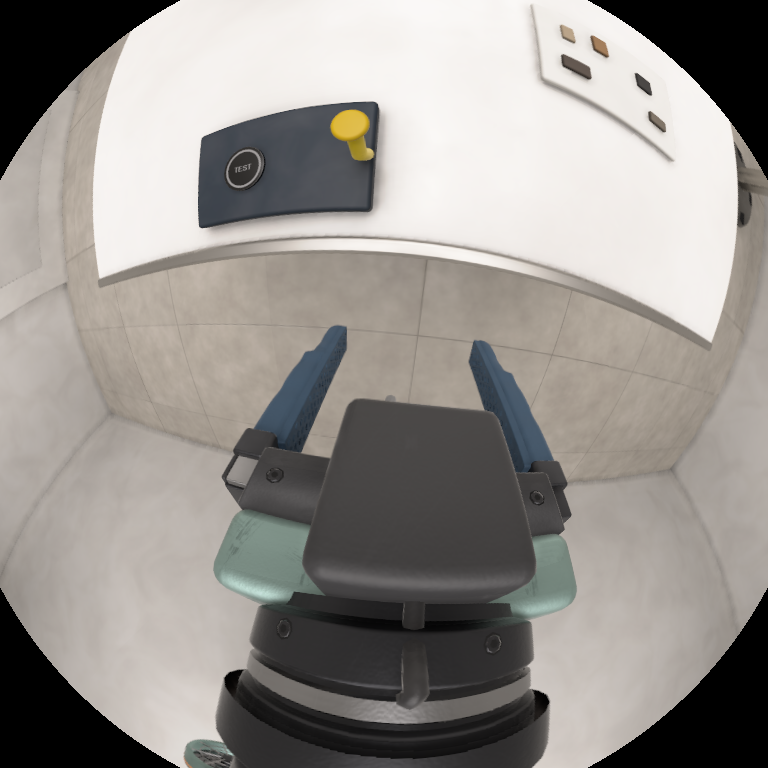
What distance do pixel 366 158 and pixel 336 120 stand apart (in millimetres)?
45

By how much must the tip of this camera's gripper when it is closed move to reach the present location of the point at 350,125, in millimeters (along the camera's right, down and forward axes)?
(-33, -102, -82)

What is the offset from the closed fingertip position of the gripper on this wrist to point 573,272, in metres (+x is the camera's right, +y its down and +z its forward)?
(0.154, -0.074, 0.011)

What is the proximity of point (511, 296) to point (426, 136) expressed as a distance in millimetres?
862

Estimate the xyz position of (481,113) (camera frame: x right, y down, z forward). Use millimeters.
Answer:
(76, -211, 115)

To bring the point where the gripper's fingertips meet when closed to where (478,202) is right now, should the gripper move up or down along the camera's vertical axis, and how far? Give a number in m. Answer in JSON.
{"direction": "up", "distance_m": 0.115}

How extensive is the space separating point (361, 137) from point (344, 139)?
0.016m

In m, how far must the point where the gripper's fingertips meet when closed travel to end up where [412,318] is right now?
0.820

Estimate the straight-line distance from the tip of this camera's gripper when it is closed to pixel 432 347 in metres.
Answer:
0.868

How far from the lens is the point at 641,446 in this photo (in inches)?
48.15

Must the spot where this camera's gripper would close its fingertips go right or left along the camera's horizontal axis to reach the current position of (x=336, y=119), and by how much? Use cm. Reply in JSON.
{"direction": "left", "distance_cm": 4.0}

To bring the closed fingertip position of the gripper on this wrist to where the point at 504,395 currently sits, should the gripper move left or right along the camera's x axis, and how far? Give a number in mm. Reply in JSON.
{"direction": "right", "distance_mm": 38}

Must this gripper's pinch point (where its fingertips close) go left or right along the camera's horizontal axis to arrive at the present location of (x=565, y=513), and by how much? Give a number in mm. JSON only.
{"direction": "right", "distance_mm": 40}

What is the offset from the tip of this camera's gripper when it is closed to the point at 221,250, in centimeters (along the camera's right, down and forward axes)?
(-16.8, -9.8, 2.3)

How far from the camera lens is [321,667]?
0.020 m

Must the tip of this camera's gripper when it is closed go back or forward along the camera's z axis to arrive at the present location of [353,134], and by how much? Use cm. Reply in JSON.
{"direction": "back", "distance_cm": 7.9}

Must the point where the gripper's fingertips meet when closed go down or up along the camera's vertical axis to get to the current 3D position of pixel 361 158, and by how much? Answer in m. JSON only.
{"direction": "up", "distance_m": 0.110}

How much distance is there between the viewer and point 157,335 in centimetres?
107.5

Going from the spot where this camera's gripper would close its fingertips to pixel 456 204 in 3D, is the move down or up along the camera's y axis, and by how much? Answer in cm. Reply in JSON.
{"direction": "up", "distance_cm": 11.3}

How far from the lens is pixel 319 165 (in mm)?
140
